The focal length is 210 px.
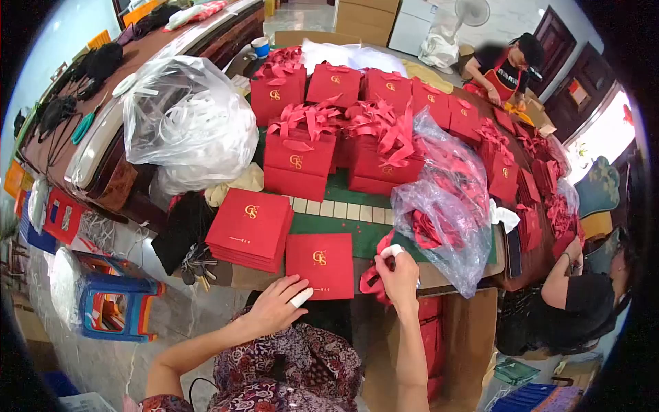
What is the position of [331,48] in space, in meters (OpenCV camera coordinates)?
(0.043, -0.584, 0.634)

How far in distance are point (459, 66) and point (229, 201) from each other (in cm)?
298.2

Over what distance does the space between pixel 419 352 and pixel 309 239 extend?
34.4 centimetres

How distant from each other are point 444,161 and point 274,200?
421 millimetres

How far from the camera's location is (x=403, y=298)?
33.4cm

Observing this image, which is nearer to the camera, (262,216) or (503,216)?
(262,216)

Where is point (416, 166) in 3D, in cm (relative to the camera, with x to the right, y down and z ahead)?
(20.8, -8.2, 41.9)

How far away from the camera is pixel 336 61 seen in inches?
24.96

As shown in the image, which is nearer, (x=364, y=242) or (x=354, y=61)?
(x=364, y=242)

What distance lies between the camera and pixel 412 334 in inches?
12.53

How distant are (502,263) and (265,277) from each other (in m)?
0.683

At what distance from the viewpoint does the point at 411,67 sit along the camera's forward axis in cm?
78.1

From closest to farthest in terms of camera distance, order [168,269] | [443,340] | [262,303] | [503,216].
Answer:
[262,303] < [168,269] < [503,216] < [443,340]

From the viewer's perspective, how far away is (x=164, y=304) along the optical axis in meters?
0.726

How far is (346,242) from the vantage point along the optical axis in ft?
1.460

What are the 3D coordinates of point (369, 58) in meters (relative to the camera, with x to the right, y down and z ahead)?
(0.185, -0.544, 0.637)

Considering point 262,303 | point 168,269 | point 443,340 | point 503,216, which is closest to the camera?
point 262,303

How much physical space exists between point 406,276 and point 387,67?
70.9 cm

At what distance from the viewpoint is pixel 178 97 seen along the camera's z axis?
0.384 metres

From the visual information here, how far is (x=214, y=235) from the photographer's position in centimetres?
37.1

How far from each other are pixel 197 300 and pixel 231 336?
622mm

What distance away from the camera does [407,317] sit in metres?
0.325

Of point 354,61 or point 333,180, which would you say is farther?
point 354,61
